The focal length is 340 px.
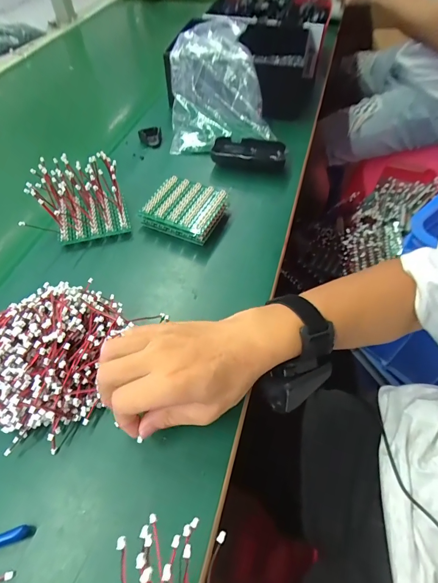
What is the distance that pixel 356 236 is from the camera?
76.3 cm

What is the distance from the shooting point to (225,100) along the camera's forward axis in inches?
21.64

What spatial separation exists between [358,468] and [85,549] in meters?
0.348

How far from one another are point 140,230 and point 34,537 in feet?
1.061

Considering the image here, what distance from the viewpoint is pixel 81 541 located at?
24.5cm

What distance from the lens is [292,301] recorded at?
29.8cm

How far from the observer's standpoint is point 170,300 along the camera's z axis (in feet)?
1.211

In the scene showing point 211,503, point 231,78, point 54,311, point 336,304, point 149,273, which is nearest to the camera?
point 211,503

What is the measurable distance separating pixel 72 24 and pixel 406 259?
1164 mm

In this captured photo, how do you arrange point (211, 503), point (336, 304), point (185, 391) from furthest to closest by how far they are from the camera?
point (336, 304) > point (211, 503) > point (185, 391)

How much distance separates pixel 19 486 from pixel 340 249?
0.728m

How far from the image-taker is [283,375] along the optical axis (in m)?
0.294

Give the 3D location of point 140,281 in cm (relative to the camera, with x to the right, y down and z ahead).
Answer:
(-9.1, -1.2, 39.0)

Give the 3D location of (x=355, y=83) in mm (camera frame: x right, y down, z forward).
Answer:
(552, -843, 1355)

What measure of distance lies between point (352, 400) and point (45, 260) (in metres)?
0.452

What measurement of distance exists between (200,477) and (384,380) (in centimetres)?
56.7

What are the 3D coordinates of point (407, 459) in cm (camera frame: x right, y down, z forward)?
(20.7, 18.5, 36.8)

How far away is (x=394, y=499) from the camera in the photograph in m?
0.349

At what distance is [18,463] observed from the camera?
0.919 ft

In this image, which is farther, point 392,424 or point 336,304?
point 392,424

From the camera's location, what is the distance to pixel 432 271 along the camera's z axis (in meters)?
0.310

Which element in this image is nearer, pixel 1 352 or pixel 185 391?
pixel 185 391

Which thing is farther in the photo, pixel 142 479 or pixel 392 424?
pixel 392 424
